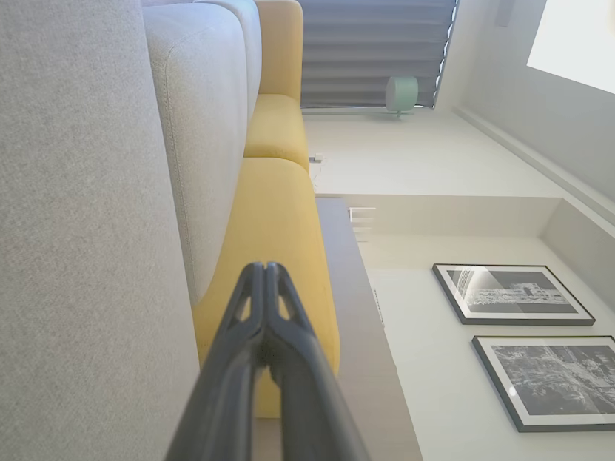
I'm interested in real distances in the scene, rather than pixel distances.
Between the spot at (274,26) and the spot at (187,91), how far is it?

It comes to 93.7 inches.

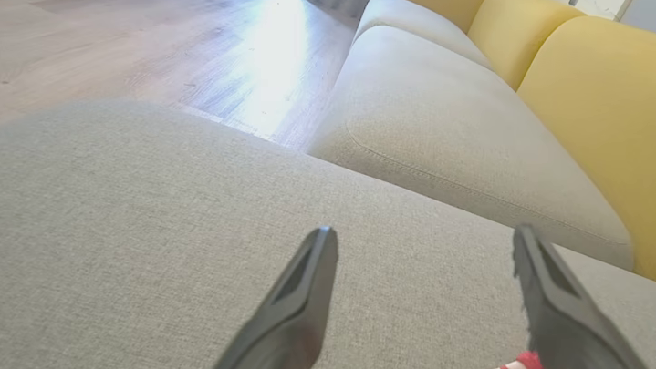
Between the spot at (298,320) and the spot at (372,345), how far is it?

It comes to 7.5 inches.

